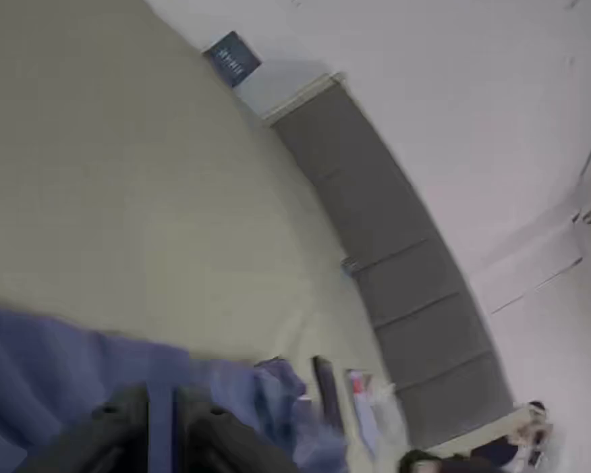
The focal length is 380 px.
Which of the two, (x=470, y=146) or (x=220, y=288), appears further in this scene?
(x=470, y=146)

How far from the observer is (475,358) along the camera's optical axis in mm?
856

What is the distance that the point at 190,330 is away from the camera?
0.971 feet

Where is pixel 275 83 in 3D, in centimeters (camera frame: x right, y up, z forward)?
(-4.8, 54.1, 130.5)

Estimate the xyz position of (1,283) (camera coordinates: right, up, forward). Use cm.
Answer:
(-14.3, -2.5, 14.8)

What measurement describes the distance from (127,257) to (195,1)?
0.953 metres

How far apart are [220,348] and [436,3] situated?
4.813 ft

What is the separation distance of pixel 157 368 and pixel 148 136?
0.900ft

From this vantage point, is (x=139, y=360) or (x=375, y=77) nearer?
(x=139, y=360)

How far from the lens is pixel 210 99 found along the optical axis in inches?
30.55

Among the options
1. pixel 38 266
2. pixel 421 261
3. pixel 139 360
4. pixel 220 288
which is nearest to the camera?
pixel 38 266

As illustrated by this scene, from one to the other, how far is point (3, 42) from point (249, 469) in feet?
1.143

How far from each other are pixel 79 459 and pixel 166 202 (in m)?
0.323

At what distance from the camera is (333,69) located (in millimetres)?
1356

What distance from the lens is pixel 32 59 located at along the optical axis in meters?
0.254

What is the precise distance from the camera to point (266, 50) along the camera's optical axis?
1167 millimetres

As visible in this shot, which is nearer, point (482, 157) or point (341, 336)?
point (341, 336)

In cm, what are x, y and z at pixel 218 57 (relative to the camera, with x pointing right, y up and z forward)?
(-21.5, 56.6, 110.7)

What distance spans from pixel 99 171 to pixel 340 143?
99.2 centimetres

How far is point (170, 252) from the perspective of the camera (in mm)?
323

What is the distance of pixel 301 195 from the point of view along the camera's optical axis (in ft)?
3.262

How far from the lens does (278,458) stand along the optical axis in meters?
0.074

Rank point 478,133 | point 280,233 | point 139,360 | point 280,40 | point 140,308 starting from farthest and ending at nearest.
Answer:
point 478,133 → point 280,40 → point 280,233 → point 140,308 → point 139,360
